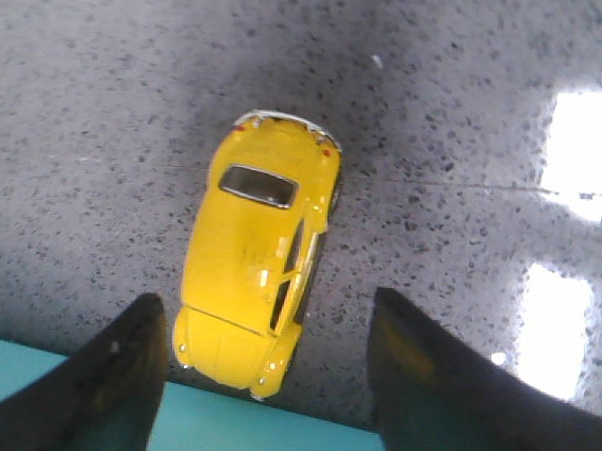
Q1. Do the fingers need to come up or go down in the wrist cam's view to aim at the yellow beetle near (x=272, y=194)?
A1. up

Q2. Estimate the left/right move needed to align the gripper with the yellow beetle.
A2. 0.005 metres right

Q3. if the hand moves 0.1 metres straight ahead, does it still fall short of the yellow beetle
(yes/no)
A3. no

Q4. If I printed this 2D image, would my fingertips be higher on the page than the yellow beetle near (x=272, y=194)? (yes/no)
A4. no

